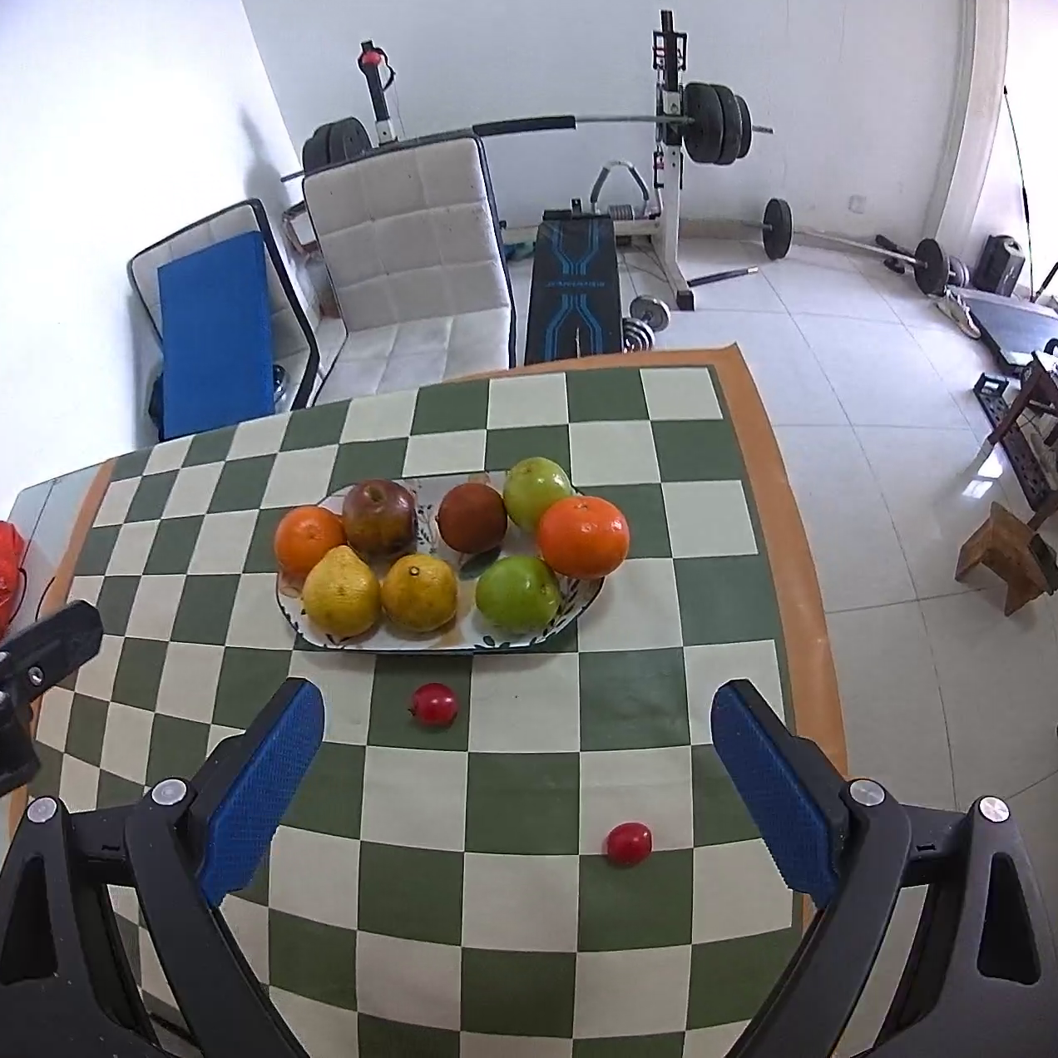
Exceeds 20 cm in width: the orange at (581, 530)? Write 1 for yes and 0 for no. 0
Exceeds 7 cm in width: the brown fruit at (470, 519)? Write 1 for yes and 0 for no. 0
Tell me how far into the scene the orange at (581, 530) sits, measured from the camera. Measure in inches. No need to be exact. 13 in.
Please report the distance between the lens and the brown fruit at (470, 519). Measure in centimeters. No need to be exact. 39 cm.
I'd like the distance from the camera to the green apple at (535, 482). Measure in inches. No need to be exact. 15 in.
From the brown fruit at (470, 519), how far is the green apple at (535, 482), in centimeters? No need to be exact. 6 cm.
